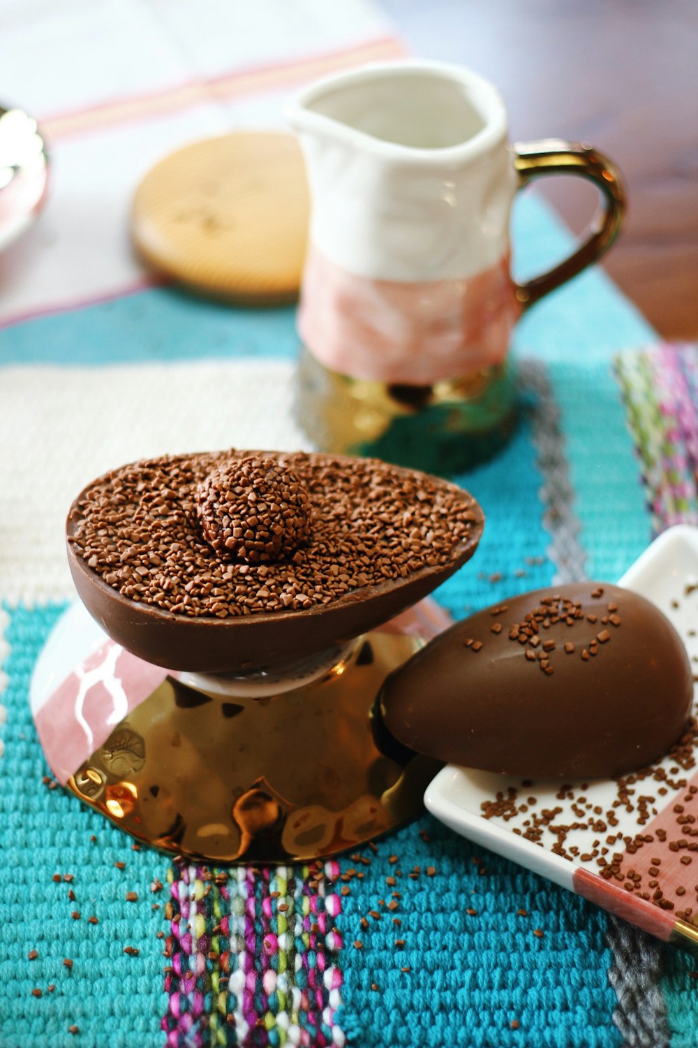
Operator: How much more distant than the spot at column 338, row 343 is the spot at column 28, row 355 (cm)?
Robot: 10.5 centimeters.
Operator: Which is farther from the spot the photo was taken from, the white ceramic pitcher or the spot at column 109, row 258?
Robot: The spot at column 109, row 258.
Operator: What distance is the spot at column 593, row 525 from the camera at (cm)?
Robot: 70.8 centimeters.
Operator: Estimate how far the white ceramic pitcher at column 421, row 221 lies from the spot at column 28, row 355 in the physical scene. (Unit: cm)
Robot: 24.3 centimeters.
